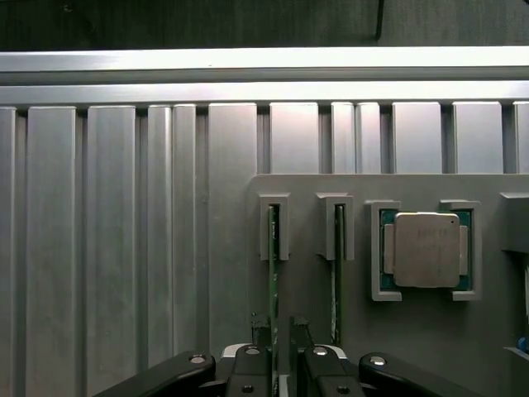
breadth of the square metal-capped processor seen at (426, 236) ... 37 mm
